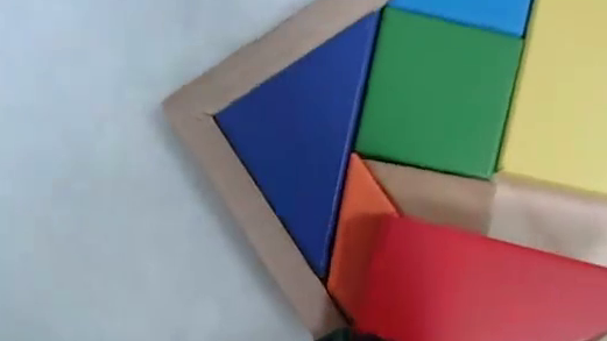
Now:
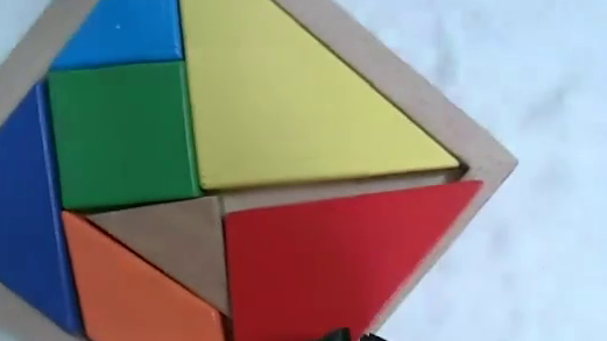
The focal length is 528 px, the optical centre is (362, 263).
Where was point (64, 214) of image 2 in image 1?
[353, 156]
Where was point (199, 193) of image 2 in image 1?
[490, 176]
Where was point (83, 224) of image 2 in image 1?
[366, 170]
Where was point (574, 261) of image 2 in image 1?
out of view
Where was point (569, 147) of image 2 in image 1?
out of view
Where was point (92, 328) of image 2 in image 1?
[337, 278]
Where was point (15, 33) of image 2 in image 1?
out of view
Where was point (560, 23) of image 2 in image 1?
out of view
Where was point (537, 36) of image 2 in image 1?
out of view
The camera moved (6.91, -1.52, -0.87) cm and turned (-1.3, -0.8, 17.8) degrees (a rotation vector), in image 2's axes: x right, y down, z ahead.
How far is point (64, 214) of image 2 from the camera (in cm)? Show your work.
Match in image 1: (353, 156)
Lens distortion: small
With the camera's turn undone = (353, 156) rotated by (1.3, 0.8, -17.8) degrees = (326, 151)
Shift in x = 326 - 64 = 262 px
Pixels from centre = 326 - 362 = -36 px
Depth = (focal length * move right - pixels from centre * move ahead) / shift = (528 * 6.91 - (-36) * (-0.87)) / 262 = (3648.48 - 31.32) / 262 = 3617.16 / 262 = 13.8 cm
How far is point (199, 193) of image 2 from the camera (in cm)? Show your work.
Match in image 1: (490, 176)
Lens distortion: small
With the camera's turn undone = (490, 176) rotated by (1.3, 0.8, -17.8) degrees = (463, 127)
Shift in x = 463 - 199 = 264 px
Pixels from centre = 463 - 362 = 101 px
Depth = (focal length * move right - pixels from centre * move ahead) / shift = (528 * 6.91 - 101 * (-0.87)) / 264 = (3648.48 - (-87.87)) / 264 = 3736.35 / 264 = 14.2 cm
